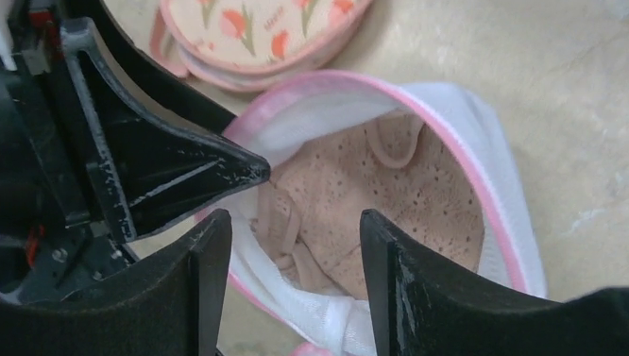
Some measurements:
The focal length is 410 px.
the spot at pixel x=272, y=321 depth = 31 cm
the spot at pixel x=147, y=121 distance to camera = 17 cm
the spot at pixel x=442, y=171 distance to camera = 23 cm
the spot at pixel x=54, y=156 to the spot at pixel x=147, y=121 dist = 4 cm
